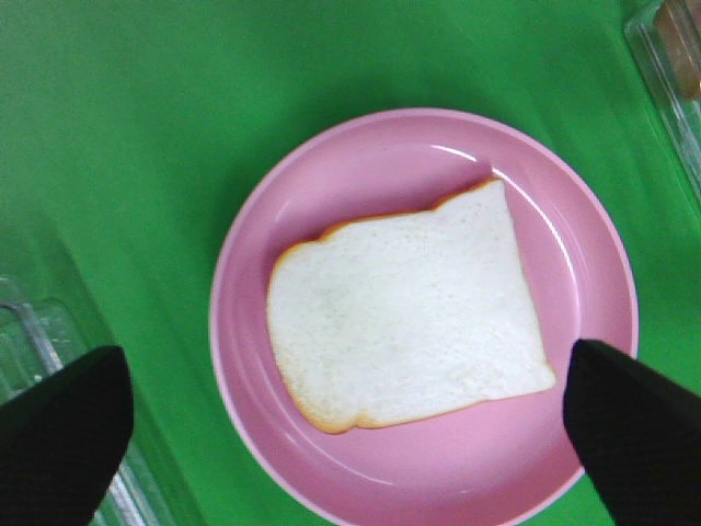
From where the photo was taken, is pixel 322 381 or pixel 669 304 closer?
pixel 322 381

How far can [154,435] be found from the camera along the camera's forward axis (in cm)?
28.4

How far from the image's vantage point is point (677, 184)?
308 mm

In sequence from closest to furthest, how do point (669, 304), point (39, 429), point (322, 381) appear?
point (39, 429) → point (322, 381) → point (669, 304)

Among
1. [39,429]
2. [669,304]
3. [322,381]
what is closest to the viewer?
[39,429]

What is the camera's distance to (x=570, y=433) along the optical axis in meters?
0.12

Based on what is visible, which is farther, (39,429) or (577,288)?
(577,288)

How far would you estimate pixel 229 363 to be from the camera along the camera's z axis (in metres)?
0.26

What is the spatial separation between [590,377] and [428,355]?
0.532ft

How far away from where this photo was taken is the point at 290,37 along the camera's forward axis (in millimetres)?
285

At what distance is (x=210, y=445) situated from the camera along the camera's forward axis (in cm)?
28.7

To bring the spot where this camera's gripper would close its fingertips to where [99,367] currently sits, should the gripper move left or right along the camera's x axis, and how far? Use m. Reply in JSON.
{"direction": "left", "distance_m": 0.049}

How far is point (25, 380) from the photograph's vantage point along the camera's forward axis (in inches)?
10.80

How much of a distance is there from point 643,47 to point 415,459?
0.844 feet

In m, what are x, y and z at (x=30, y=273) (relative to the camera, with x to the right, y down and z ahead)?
(-0.161, 0.017, 0.276)

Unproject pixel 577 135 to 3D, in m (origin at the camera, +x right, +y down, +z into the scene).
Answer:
(0.127, -0.057, 0.302)

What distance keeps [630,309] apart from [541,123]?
4.27 inches

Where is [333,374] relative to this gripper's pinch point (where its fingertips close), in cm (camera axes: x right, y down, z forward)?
(-0.7, 3.4, 14.3)

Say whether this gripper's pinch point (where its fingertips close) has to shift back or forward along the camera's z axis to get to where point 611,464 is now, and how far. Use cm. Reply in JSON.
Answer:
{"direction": "back", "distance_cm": 1.8}

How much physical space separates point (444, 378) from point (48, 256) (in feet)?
0.69

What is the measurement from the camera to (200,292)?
28.5 centimetres

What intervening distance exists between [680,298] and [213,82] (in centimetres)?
28.5

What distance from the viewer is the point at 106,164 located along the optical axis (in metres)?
0.28

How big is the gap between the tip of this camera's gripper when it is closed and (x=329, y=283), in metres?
0.14

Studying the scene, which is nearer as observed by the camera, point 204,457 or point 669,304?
point 204,457

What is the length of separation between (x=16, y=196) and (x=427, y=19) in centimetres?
23.1

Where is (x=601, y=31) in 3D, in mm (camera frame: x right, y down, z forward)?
(140, -115, 302)
